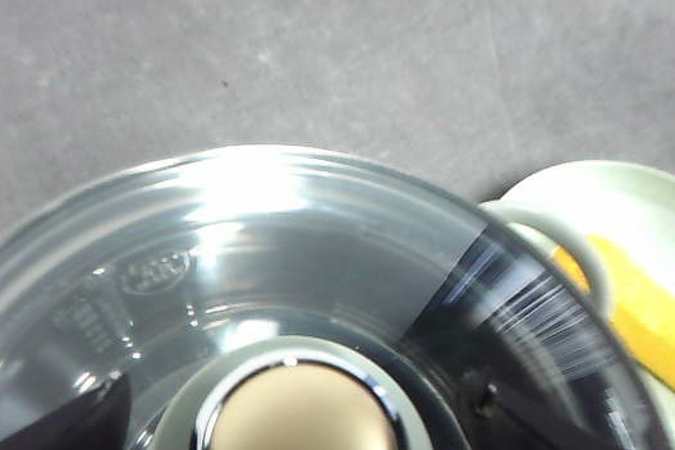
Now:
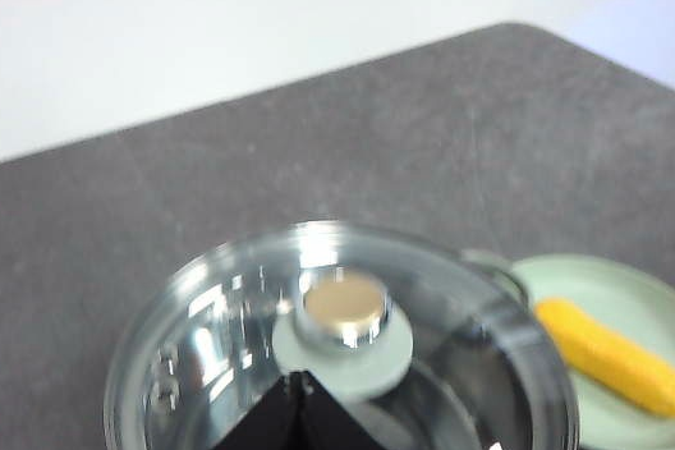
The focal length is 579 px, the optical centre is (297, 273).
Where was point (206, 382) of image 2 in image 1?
hidden
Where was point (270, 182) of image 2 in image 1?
[187, 4]
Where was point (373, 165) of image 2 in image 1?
out of view
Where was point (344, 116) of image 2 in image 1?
out of view
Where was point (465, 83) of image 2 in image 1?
out of view
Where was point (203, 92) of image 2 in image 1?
out of view
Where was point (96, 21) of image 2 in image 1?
out of view
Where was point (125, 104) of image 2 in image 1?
out of view
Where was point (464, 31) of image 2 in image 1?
out of view
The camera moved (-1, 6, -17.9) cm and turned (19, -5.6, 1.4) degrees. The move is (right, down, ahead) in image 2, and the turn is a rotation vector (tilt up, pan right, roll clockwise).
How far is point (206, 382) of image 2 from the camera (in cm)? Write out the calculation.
Match in image 1: hidden, so can't triangulate
Depth by eye ≈ 36.5 cm
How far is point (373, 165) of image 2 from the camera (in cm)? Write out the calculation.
Match in image 1: out of view, so can't triangulate
Depth by eye ≈ 70.2 cm
